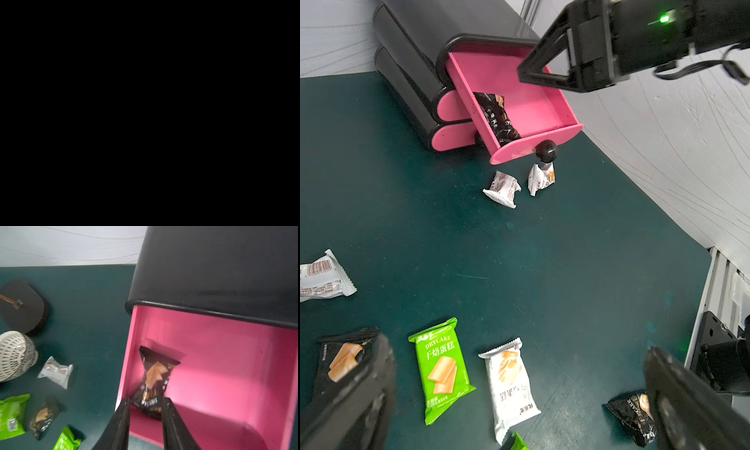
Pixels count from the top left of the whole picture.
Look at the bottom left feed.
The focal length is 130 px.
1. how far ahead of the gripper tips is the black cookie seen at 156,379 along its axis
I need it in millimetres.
60 millimetres.
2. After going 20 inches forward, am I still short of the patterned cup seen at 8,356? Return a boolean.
False
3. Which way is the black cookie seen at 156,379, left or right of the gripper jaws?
Right.
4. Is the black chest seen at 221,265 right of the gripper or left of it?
Right.
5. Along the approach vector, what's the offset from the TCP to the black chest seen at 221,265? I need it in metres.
0.098 metres.
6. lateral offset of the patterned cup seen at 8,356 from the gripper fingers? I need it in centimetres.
Left: 33.9 centimetres.
